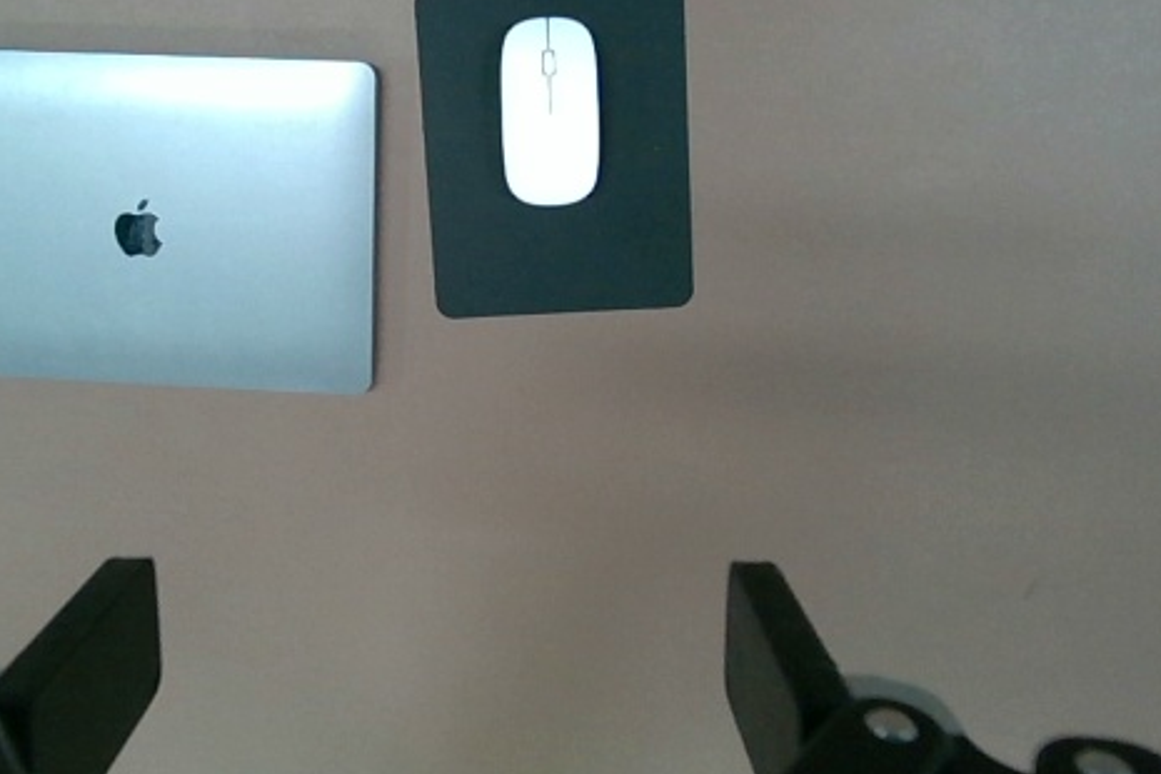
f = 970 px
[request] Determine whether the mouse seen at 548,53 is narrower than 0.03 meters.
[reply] No.
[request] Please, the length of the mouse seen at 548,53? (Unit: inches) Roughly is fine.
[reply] I'd put the mouse seen at 548,53 at 4 inches.
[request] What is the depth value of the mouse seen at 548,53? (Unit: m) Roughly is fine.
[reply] The camera is 0.57 meters from the mouse seen at 548,53.
